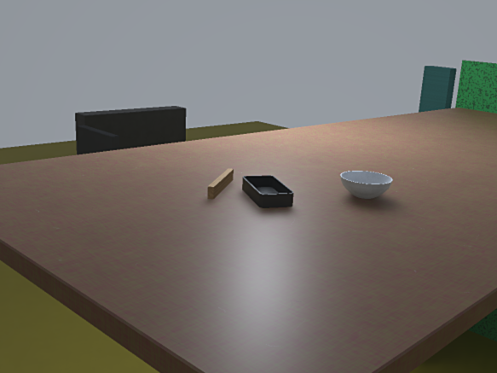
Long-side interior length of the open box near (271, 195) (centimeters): 10.9 cm
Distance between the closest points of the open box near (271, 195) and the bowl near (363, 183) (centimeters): 10.2 cm
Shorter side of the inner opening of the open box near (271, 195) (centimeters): 5.3 cm
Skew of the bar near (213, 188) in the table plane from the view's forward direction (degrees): 12°
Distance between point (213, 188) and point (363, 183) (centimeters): 24.7 cm
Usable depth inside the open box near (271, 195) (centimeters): 2.1 cm
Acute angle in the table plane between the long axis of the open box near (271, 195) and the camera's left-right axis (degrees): 74°
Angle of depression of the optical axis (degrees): 16°
